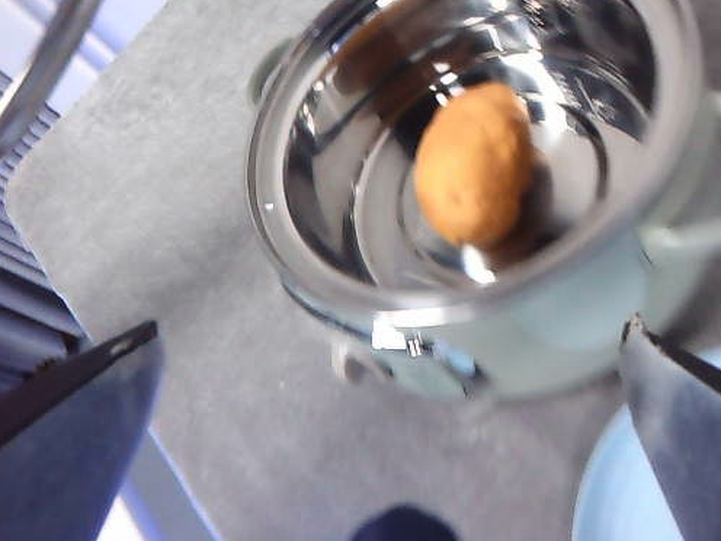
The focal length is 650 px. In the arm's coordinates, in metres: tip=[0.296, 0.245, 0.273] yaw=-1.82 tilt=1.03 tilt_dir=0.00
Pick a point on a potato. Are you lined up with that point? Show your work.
Potato: pixel (474, 163)
Where the gripper would land if lowered vertically: (577, 533)
Error right in the image ~ -0.014 m
Error up in the image ~ 0.165 m
Image right, in the arm's axes = (cos(yaw), sin(yaw)) = (cos(-1.82), sin(-1.82)) = (-0.247, -0.969)
Image up, in the arm's axes = (-sin(yaw), cos(yaw)) = (0.969, -0.247)
Move = error right * image right + error up * image up = -0.014 * (-0.247, -0.969) + 0.165 * (0.969, -0.247) = (0.163, -0.027) m
Target = tip + move = (0.296, 0.245) + (0.163, -0.027) = (0.459, 0.218) m
Length of the move = sqrt(0.163**2 + (-0.027)**2) = 0.165 m
Lined up (within 0.02 m)? 0.165 >= 0.02, so no
